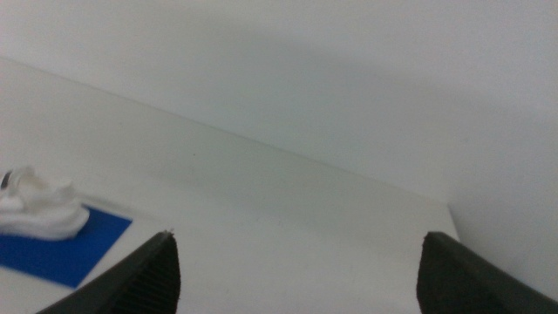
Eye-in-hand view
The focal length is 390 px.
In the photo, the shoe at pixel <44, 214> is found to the left of the gripper.
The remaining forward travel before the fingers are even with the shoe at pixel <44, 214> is 20.8 centimeters.
